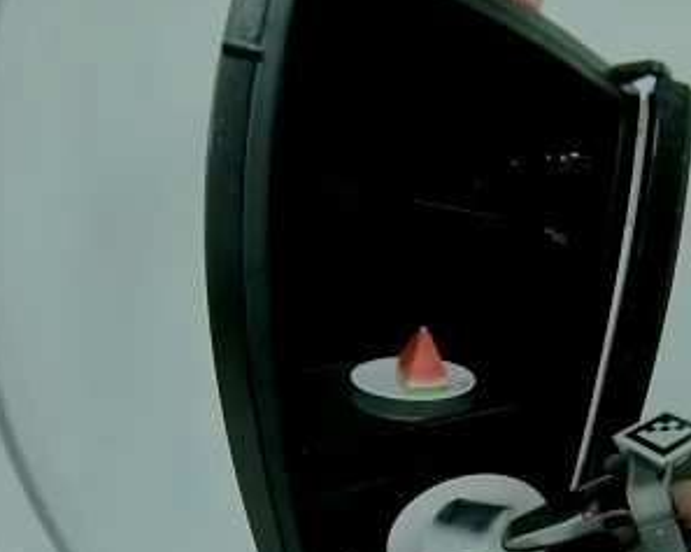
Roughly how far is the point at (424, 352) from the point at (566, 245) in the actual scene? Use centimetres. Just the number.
20.5

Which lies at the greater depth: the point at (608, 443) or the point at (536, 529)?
point at (608, 443)

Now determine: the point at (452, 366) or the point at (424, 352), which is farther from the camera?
point at (452, 366)

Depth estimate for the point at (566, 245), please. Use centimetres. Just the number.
35.3

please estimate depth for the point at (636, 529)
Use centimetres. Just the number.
13.5

